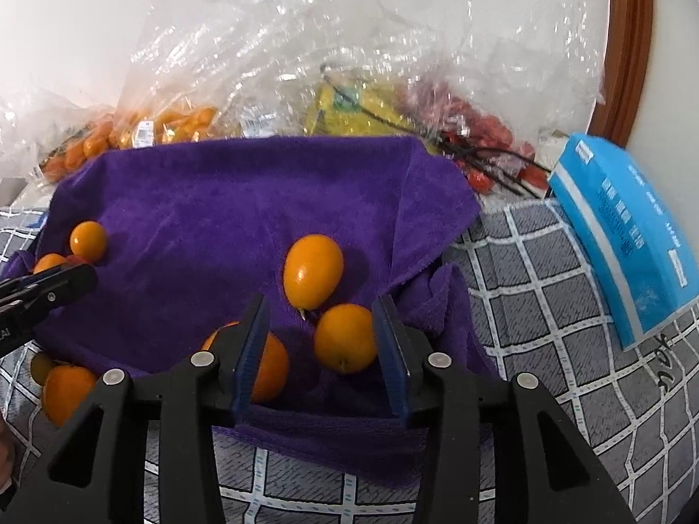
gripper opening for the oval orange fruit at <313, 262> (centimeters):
3.0
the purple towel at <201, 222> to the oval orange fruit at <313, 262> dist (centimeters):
11.5
